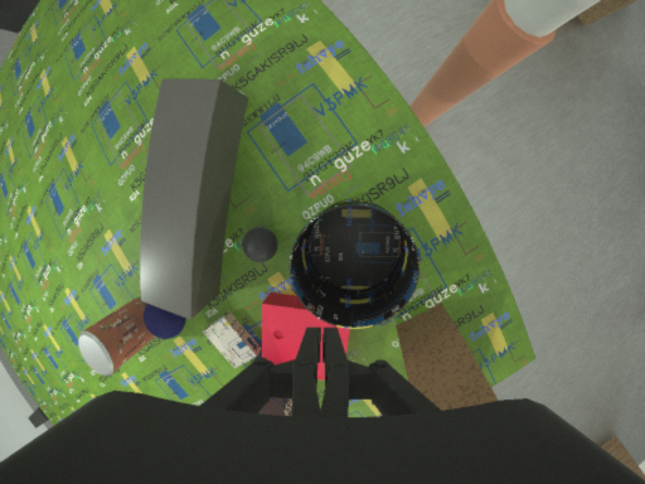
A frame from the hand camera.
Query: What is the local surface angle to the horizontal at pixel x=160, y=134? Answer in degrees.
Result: 0
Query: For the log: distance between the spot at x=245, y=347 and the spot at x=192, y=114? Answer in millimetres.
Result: 279
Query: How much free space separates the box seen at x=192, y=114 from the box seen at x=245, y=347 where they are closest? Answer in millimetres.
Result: 25
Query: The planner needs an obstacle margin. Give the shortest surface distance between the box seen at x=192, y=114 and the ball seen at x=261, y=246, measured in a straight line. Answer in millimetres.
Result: 31
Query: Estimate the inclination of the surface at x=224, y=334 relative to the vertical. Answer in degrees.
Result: 90
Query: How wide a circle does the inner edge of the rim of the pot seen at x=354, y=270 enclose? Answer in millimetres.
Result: 106
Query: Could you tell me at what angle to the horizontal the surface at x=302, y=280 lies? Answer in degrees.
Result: 89
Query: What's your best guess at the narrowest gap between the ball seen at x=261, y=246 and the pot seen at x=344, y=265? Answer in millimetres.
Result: 31
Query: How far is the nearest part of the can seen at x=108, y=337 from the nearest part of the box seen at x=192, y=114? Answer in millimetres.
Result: 65
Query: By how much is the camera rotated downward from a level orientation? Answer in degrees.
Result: 76
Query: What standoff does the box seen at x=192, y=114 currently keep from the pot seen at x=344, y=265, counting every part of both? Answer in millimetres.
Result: 99
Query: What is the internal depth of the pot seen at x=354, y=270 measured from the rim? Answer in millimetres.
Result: 86
